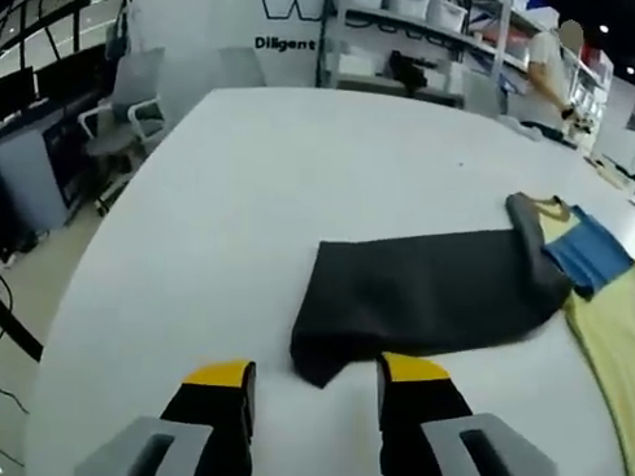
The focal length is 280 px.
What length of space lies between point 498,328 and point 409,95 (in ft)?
6.945

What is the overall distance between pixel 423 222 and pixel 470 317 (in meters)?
0.118

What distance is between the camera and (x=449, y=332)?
6.05 inches

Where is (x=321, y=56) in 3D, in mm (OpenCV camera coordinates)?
(34, -1625, 2083)

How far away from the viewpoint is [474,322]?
0.527ft

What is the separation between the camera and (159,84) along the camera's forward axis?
126.6 centimetres

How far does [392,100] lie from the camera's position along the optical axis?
81.2 cm

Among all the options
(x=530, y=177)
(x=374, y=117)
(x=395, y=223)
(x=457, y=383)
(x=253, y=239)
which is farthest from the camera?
(x=374, y=117)

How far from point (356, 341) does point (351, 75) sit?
1.985m

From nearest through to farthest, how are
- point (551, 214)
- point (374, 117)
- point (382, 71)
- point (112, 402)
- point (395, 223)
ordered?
point (112, 402) → point (395, 223) → point (551, 214) → point (374, 117) → point (382, 71)

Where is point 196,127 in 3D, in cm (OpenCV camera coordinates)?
(-22.0, -20.1, 43.9)

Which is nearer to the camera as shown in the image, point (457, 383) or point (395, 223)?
point (457, 383)

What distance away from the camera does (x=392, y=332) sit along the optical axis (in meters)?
0.149

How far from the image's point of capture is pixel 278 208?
0.255m

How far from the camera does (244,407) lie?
75mm

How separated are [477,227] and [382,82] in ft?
6.424

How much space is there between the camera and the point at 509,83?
2.330 meters

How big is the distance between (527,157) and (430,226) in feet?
1.922

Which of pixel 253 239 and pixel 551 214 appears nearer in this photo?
pixel 253 239

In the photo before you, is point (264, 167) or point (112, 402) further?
point (264, 167)

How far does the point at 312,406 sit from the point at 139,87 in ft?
6.173

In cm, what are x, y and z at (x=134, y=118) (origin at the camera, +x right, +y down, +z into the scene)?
(-93.2, -60.5, 107.8)

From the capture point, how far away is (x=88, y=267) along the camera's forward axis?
171 millimetres
